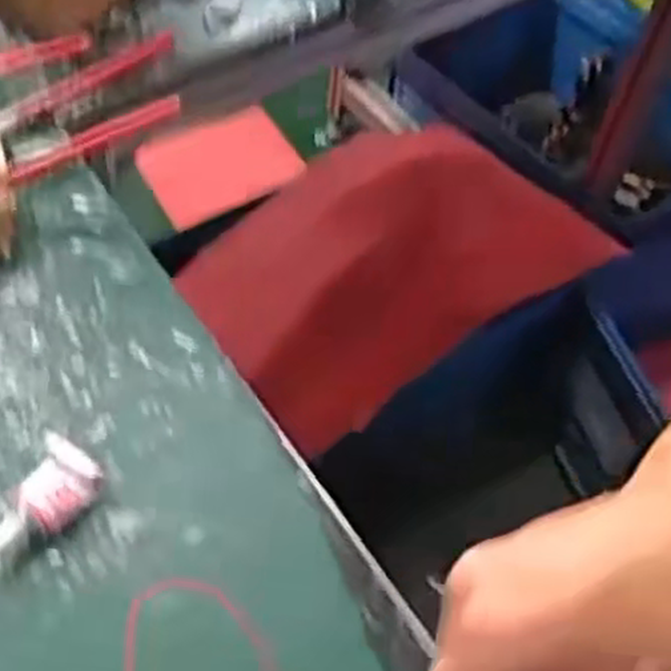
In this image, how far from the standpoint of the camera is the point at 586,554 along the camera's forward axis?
0.978ft

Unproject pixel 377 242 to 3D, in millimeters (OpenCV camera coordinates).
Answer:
(49, -122, 1279)

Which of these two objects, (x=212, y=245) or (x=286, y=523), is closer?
(x=286, y=523)

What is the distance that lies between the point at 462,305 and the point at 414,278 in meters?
0.073

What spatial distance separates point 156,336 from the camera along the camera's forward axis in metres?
0.538

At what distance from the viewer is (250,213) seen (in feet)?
4.141

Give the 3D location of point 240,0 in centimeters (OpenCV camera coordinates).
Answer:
(-8.2, -26.6, 75.2)

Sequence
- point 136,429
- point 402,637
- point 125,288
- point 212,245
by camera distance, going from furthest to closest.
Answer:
point 212,245 → point 125,288 → point 136,429 → point 402,637

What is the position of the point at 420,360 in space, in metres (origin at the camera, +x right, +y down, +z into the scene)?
(0.107, 0.037, 1.250)

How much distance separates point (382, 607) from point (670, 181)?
1302 mm

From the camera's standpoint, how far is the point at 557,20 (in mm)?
1743

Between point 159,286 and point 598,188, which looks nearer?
point 159,286

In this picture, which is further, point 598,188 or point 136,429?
point 598,188

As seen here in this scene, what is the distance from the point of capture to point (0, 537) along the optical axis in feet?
1.384

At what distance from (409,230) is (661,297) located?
1.125ft

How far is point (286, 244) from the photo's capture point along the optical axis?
125.0cm

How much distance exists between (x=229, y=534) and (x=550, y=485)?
87.5 cm

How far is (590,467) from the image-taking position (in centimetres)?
130.0

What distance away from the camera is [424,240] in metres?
1.287

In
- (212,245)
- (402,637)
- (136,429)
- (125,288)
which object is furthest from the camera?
(212,245)

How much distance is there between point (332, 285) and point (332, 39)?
1.679 feet

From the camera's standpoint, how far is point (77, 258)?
22.46 inches

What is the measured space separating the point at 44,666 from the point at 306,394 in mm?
824
